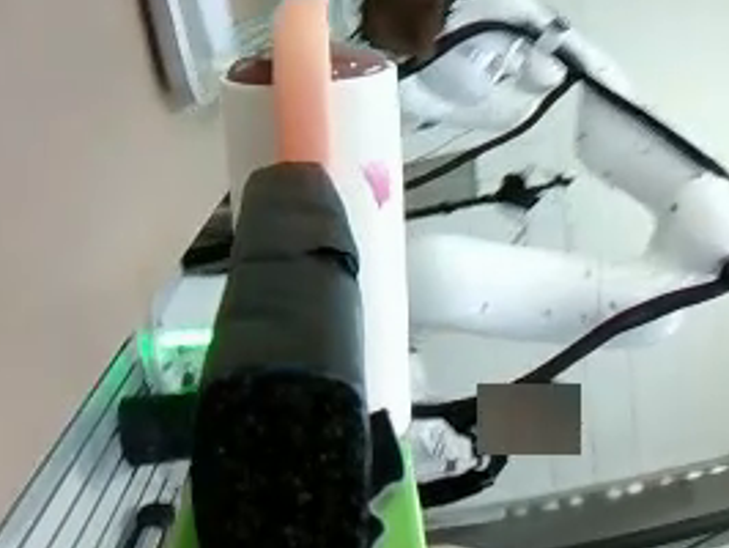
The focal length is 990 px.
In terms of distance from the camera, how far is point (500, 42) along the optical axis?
50.69 inches

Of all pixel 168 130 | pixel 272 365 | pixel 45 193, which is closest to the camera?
pixel 272 365

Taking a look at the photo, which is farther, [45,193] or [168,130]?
[168,130]

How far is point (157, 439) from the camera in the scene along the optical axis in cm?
105.0

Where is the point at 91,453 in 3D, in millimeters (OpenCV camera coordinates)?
(-262, 179, 937)

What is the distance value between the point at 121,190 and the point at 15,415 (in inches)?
10.41

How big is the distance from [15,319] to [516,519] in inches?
174.86

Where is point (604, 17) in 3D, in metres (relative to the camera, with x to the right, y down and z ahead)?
(1.063, -1.084, 4.147)

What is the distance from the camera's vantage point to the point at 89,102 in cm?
66.4

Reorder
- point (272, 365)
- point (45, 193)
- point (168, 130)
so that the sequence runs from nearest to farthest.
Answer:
point (272, 365)
point (45, 193)
point (168, 130)

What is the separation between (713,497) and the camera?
174.80 inches

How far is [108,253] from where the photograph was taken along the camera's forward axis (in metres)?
0.663

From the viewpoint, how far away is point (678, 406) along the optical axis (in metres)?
4.568

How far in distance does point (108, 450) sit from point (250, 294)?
0.925 metres

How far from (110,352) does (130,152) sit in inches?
7.27

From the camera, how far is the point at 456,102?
1312 millimetres

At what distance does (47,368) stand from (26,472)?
7.1cm

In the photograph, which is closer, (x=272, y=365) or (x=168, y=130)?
(x=272, y=365)

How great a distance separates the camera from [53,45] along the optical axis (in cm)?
61.5

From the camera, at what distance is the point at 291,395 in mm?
97

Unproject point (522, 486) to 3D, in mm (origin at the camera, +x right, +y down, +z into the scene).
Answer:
(775, 1027, 4719)

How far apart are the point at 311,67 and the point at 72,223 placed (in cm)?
48.2
